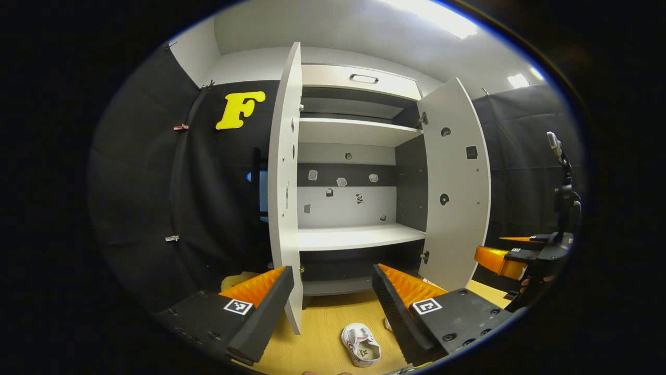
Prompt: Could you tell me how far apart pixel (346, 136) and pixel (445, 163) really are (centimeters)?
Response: 41.6 cm

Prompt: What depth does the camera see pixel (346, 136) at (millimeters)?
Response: 677 mm

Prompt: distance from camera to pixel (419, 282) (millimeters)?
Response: 97 mm

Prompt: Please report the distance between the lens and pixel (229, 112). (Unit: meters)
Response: 0.797 m

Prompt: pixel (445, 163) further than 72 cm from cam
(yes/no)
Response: No

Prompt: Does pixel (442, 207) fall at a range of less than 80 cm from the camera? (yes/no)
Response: Yes

